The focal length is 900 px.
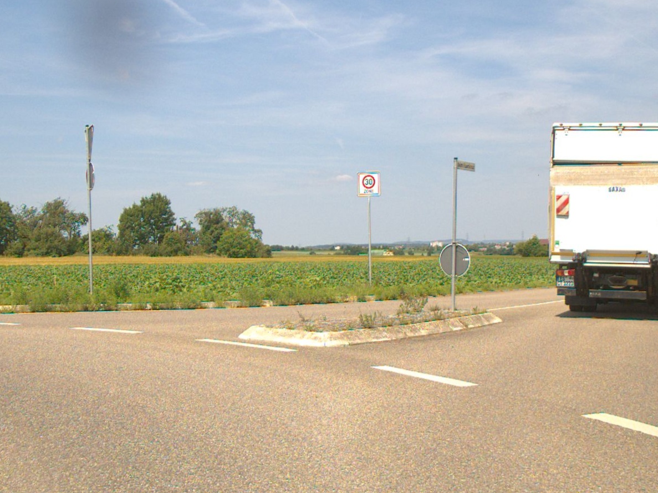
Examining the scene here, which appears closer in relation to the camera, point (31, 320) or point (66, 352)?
point (66, 352)

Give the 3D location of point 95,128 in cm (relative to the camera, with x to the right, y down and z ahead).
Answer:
(-513, -248, 1931)

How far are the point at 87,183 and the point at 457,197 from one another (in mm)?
8236

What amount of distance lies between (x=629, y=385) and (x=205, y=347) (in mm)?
5386

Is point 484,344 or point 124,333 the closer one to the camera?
point 484,344

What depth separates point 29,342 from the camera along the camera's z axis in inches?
476

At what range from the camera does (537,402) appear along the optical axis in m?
8.19

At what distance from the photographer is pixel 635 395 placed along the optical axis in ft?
28.1

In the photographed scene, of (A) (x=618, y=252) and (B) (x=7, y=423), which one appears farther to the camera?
(A) (x=618, y=252)

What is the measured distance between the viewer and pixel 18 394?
26.4 ft

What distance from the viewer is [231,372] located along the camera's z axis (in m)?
9.53

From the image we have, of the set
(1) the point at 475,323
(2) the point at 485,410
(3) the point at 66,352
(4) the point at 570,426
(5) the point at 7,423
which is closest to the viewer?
(5) the point at 7,423

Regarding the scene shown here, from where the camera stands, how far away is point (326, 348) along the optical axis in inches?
472

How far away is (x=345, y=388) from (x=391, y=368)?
1544 millimetres

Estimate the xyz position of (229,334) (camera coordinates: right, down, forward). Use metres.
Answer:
(-1.55, 1.30, 13.89)

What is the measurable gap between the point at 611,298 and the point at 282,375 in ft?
42.0

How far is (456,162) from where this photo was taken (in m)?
16.7

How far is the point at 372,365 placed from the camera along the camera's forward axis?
10.4 metres

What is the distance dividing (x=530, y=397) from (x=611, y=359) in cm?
340

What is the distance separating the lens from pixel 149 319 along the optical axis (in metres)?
16.7

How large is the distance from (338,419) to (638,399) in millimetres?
2946

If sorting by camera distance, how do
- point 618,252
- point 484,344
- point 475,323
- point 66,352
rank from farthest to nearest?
point 618,252 → point 475,323 → point 484,344 → point 66,352

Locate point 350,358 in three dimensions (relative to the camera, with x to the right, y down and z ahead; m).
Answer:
(0.25, 1.30, 11.01)
